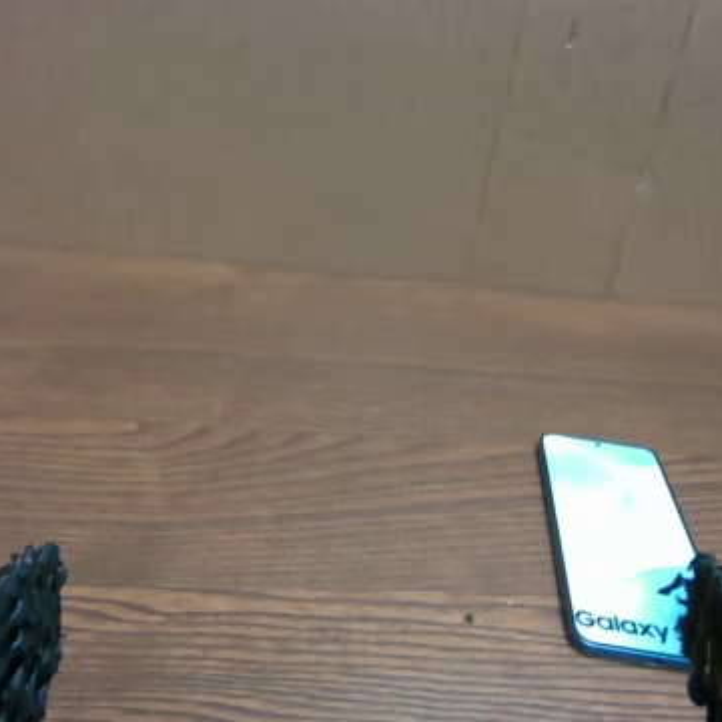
What distance along the pointing axis separates the jaws from the phone?
20.7 cm
Give the horizontal offset in the image from the fingertips to the phone.
12.8 cm right
